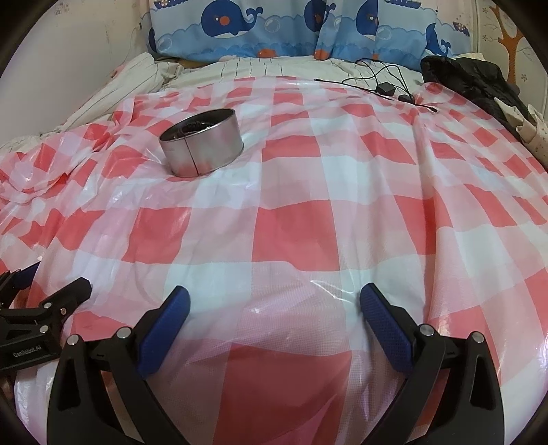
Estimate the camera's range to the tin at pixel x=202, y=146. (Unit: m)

0.198 metres

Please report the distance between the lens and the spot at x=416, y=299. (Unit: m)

0.094 metres

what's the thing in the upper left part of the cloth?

an open silver metal cylinder, like a tin

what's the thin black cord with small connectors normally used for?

carrying power or data

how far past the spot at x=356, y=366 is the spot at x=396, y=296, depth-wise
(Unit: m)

0.021 metres

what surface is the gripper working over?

A wrinkled red and white checked cloth covers the surface.

